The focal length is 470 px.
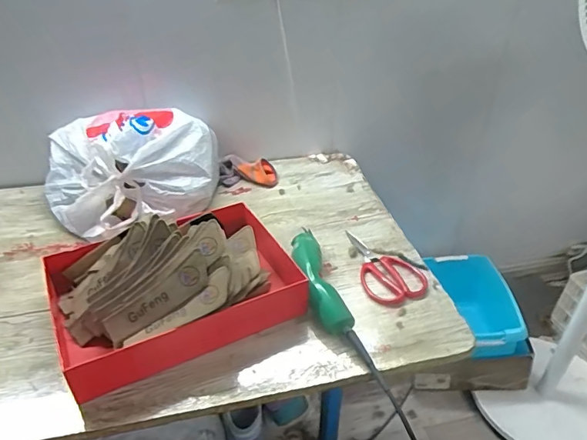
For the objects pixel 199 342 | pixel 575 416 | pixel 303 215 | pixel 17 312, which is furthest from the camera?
pixel 575 416

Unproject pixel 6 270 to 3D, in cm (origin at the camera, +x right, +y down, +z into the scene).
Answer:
(-48.7, 8.6, 80.1)

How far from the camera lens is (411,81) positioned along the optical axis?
125.3 cm

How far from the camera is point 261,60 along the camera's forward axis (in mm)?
1102

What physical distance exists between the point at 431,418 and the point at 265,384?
73.0 cm

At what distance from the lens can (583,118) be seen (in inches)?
53.68

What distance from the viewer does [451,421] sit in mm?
1155

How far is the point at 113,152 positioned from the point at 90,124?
0.143 m

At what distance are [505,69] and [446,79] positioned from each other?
0.505 feet

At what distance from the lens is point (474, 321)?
1.383 meters

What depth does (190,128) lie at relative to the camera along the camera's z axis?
92.5cm

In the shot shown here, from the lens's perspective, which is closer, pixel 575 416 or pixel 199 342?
pixel 199 342

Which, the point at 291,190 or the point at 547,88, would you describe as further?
the point at 547,88

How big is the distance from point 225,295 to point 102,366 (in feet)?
0.545

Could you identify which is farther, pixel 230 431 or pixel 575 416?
pixel 575 416

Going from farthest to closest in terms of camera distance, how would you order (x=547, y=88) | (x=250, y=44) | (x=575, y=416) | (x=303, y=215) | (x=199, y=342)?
(x=547, y=88), (x=575, y=416), (x=250, y=44), (x=303, y=215), (x=199, y=342)

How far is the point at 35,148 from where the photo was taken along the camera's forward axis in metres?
1.053

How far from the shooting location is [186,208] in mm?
884

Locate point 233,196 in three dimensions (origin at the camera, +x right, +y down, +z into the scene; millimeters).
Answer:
(-128, -50, 1013)

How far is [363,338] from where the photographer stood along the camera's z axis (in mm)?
655

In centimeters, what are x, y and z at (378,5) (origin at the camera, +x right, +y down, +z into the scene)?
(18.5, -46.7, 102.8)

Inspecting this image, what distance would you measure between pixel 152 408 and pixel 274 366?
0.521 feet

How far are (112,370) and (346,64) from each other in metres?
0.898
